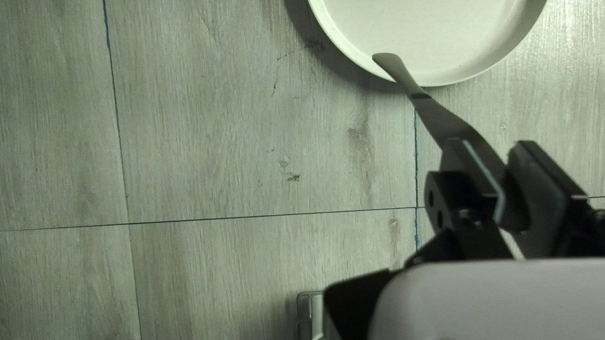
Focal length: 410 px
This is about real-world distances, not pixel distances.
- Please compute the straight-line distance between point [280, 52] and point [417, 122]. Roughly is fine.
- approximately 6 in
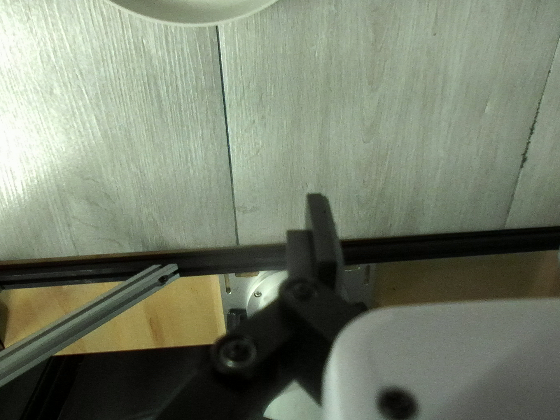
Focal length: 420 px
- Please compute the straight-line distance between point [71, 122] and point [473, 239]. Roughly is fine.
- approximately 17 in
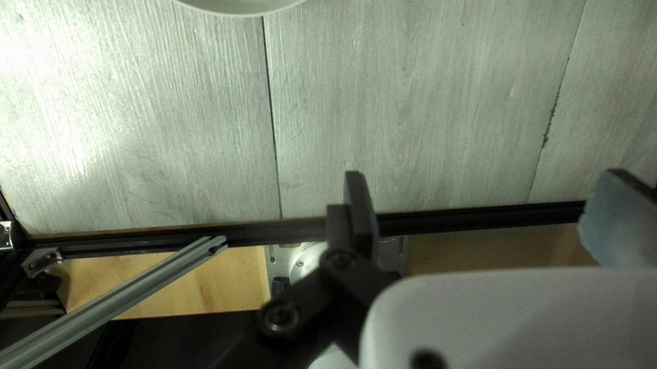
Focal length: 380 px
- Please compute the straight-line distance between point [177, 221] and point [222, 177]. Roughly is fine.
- approximately 3 in
